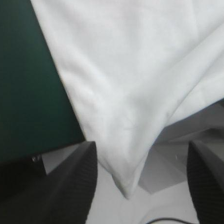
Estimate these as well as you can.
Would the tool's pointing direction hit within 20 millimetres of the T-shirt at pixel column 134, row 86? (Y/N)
Y
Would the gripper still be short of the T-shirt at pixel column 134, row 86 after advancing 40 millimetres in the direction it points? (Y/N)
Y
